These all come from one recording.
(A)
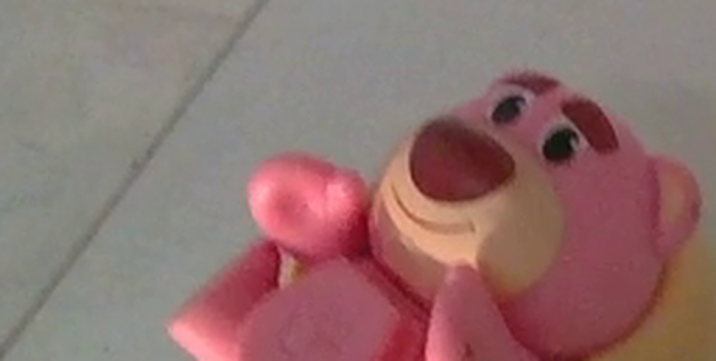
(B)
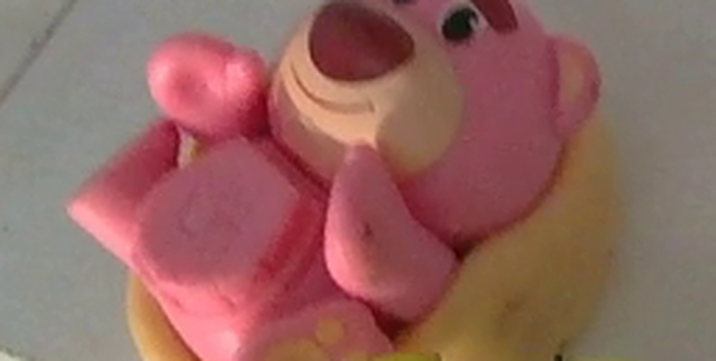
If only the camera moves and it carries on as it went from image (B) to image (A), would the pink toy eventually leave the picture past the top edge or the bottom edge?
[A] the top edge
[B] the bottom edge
[B]
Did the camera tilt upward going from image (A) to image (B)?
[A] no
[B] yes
[A]
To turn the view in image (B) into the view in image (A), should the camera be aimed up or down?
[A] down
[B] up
[B]
